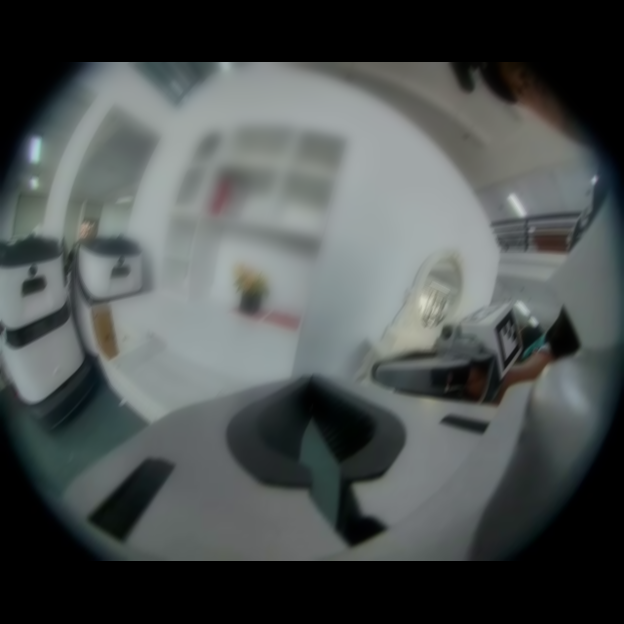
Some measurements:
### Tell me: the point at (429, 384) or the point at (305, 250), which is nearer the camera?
The point at (429, 384).

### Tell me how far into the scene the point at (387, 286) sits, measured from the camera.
Approx. 37.7 inches.

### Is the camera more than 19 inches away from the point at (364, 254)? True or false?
True.

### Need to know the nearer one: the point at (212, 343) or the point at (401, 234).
The point at (212, 343).

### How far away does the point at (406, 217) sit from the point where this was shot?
Approx. 32.7 inches.

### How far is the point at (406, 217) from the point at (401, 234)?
Approx. 5.6 inches.

